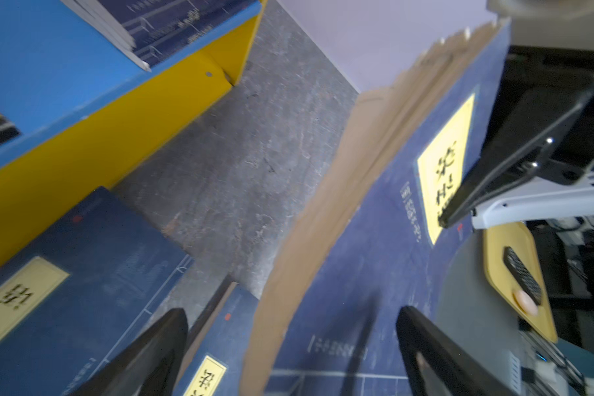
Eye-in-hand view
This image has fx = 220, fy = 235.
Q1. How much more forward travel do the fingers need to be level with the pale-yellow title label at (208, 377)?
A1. 2.9 in from the fingertips.

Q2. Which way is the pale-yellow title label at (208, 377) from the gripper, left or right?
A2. From what I can see, left.

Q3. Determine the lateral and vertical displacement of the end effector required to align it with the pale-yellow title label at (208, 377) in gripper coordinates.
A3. Shift 3.5 in left and 7.8 in down.

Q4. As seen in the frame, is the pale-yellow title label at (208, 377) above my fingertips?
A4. No.

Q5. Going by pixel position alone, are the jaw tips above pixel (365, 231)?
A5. No.

